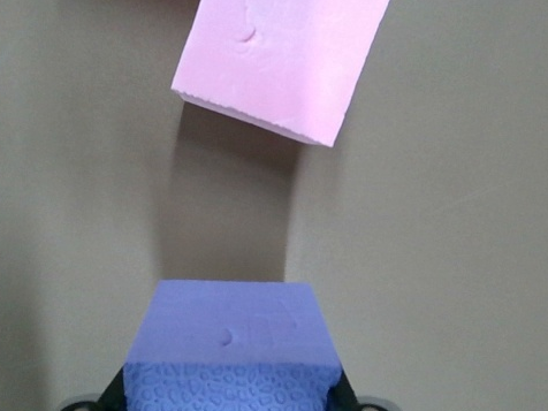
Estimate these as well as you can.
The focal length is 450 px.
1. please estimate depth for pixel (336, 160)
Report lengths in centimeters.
22.1
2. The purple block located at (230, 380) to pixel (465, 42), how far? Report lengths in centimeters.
18.9
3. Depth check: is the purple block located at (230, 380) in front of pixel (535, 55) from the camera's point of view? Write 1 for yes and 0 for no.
1
